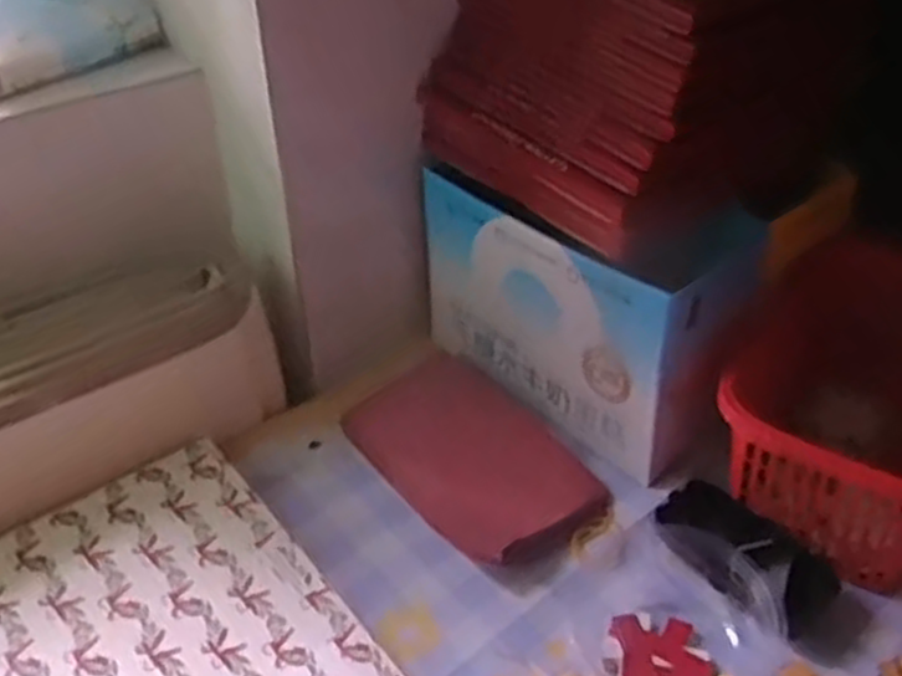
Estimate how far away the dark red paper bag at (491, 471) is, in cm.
65.3
